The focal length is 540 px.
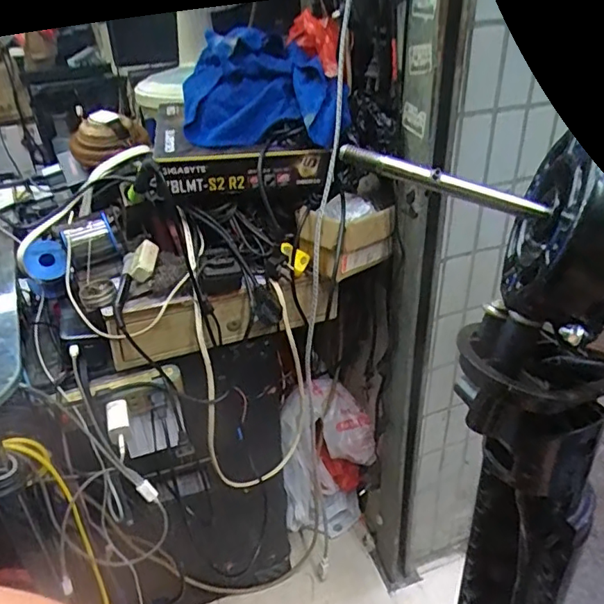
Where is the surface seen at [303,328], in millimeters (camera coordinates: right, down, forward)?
(3, 41, 830)

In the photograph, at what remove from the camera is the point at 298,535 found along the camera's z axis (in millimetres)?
1260

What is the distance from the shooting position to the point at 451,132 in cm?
67.6

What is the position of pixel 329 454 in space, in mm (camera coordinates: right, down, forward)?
(56, 312, 1114)

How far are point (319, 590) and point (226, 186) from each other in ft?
2.940

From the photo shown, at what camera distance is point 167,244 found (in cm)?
79.4

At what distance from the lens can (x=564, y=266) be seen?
0.195m

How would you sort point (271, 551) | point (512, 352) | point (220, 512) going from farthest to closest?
point (271, 551) > point (220, 512) > point (512, 352)

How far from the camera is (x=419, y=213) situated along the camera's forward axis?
71.0 centimetres

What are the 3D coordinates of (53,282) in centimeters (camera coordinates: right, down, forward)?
(-36.9, -2.8, 80.6)

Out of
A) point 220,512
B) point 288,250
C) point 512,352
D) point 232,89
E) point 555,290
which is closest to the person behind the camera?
point 555,290

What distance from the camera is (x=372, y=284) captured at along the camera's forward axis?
3.178 ft

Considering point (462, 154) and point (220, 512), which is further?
point (220, 512)

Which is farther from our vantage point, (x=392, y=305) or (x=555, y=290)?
(x=392, y=305)

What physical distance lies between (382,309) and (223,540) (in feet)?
1.751

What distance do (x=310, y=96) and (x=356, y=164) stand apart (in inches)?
4.08

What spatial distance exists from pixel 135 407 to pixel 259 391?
0.641ft

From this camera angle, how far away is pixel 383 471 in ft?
3.491

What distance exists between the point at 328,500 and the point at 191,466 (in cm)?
44.5

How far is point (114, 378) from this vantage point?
745 millimetres

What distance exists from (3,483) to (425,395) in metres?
0.615

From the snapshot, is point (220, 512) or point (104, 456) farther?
point (220, 512)

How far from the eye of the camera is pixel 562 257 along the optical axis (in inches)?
7.59
